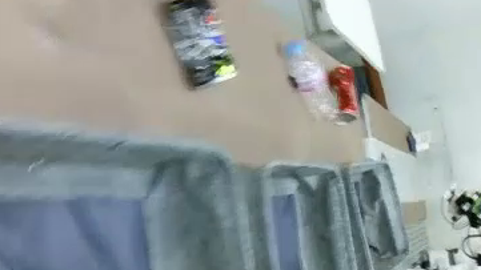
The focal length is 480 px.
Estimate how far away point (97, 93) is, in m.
0.432
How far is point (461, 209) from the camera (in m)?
1.752
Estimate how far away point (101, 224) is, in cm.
40.3
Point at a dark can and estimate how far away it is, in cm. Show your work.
Pixel: (201, 39)
Edge pixels: (174, 49), (224, 30)
Span in pixels = √((224 − 174)² + (49 − 30)²) = 53 px
Actual span ≈ 6.4 cm
Depth = focal length × actual span / span in pixels = 480 × 6.4 / 53 = 58.0 cm
